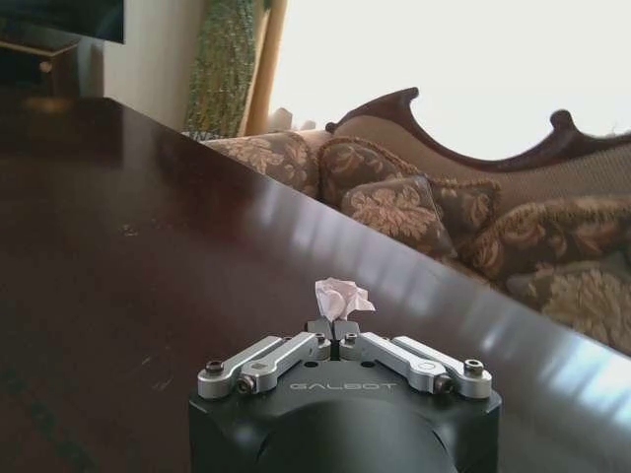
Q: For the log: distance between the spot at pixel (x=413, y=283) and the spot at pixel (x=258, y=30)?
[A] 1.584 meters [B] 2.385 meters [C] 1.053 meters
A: [B]
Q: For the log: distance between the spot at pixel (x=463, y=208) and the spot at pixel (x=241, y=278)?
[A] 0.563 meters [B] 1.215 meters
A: [B]
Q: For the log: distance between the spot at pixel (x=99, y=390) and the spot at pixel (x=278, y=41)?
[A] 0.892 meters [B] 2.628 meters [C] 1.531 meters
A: [B]
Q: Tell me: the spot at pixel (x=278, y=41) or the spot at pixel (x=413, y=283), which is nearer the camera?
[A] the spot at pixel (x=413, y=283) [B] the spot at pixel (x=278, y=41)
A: [A]
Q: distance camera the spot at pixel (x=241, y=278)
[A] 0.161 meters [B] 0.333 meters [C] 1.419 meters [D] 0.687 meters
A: [B]
